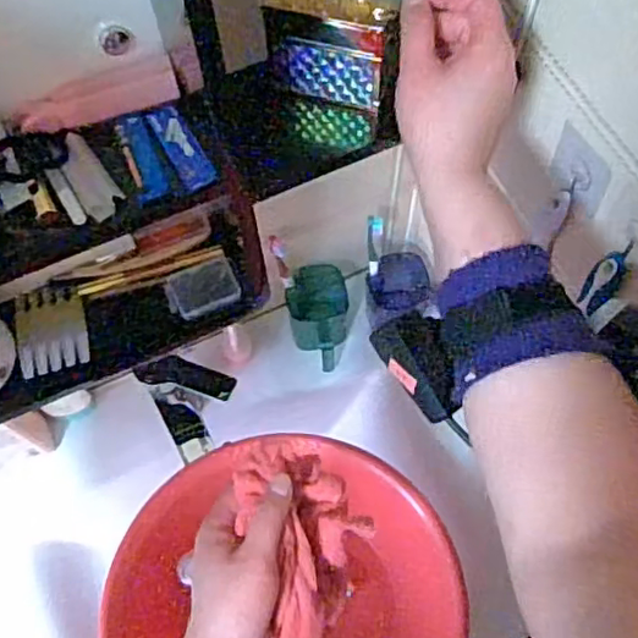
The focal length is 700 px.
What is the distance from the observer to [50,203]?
471mm

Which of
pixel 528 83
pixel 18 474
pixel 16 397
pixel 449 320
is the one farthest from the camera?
pixel 18 474

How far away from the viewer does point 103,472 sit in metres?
0.898

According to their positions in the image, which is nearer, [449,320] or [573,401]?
[573,401]

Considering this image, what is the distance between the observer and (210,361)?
0.911m

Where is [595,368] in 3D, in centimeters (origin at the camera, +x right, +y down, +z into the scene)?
(14.7, 2.6, 37.0)

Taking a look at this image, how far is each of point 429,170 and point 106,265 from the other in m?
0.352

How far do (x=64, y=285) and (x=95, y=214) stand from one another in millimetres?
212

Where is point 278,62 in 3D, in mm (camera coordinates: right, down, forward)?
(-29, -183, 520)

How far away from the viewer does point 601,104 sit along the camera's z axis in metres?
0.485

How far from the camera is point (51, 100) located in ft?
1.590

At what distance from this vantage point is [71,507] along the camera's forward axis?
0.883 meters

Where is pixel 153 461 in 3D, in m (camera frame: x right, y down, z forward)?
(-0.215, 0.186, 0.910)

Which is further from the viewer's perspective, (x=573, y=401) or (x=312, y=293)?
(x=312, y=293)

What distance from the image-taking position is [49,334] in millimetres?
641

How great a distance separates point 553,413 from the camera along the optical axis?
14.12 inches

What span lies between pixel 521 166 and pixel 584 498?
0.336 meters

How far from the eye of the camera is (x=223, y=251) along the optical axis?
66.9 centimetres

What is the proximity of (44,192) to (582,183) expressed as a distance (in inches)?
15.13

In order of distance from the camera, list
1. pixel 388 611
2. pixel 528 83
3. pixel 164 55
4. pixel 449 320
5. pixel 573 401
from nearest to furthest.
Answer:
pixel 573 401 < pixel 449 320 < pixel 164 55 < pixel 528 83 < pixel 388 611

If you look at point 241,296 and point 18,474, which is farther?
point 18,474

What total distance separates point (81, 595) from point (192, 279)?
47.3 cm

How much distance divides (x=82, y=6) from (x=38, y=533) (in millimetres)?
644
